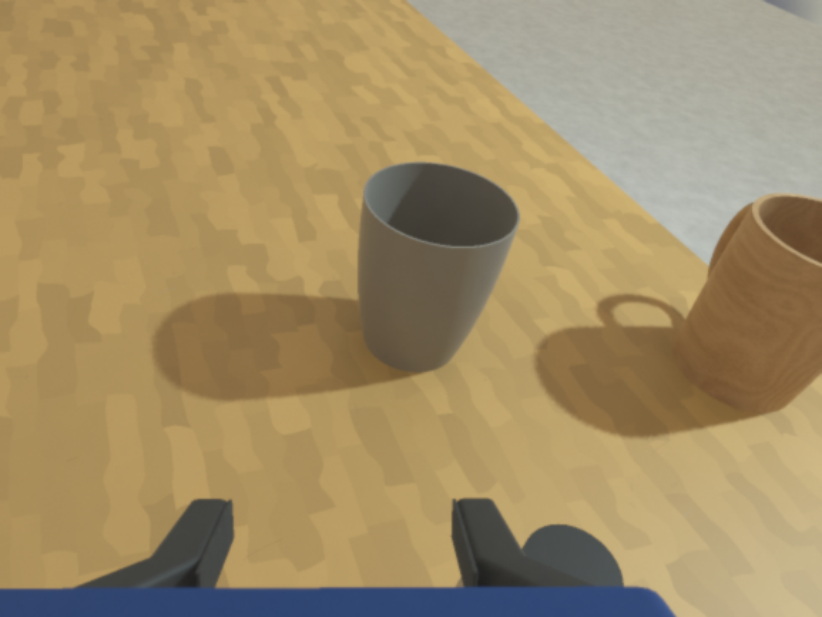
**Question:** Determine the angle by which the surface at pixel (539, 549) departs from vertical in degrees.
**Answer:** 90°

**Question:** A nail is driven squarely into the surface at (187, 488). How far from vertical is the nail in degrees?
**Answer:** 0°

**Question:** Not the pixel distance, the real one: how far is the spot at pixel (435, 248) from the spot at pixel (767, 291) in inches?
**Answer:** 8.5 in

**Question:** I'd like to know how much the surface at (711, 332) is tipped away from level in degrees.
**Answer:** 87°

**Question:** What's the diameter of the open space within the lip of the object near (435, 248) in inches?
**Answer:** 3.6 in

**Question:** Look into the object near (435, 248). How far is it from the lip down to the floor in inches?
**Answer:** 4.3 in

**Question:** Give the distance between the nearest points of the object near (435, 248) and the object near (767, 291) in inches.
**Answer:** 5.9 in

